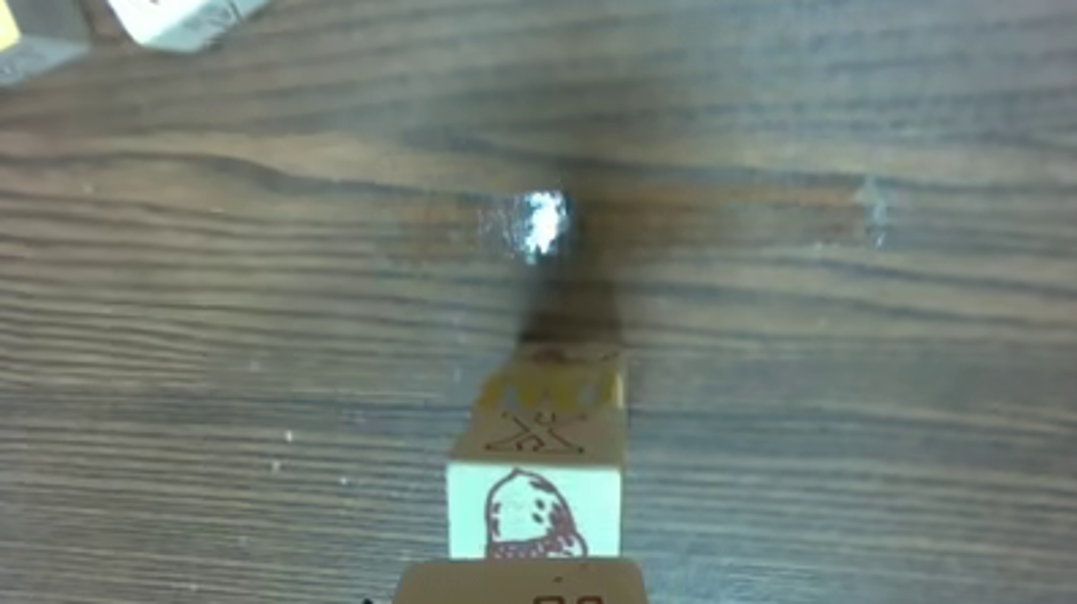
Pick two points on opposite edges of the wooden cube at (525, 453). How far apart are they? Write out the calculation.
Real size ≈ 3.0 cm
Edges: (452, 453), (624, 453)
Apparent size = 624 − 452 = 172 px
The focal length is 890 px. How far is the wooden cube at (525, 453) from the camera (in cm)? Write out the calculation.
Depth = focal length × real size ÷ apparent size = 890 × 3.0 ÷ 172 = 15.5 cm
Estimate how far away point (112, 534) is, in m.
0.271
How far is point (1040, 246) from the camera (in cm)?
21.8
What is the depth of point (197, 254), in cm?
24.4
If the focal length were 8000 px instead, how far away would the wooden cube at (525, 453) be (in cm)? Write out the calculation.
Depth = focal length × real size ÷ apparent size = 8000 × 3.0 ÷ 172 = 139.5 cm
